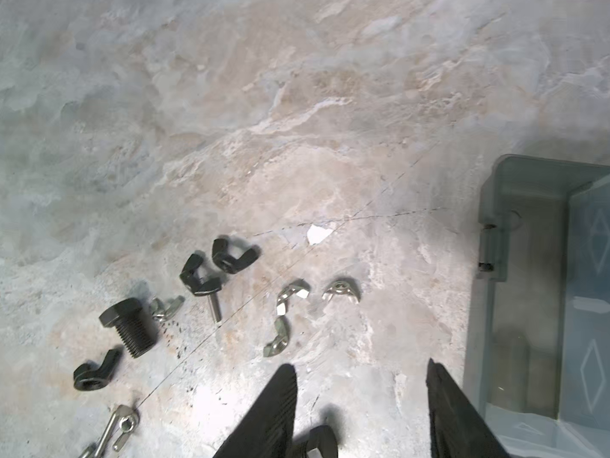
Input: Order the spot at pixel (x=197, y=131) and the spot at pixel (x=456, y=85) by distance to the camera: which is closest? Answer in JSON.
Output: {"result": "spot at pixel (x=456, y=85)"}
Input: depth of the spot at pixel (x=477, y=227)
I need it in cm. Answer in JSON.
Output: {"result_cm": 20.2}
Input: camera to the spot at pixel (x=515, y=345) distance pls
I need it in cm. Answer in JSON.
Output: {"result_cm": 18.4}
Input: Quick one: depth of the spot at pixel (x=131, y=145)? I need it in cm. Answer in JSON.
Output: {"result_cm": 29.1}
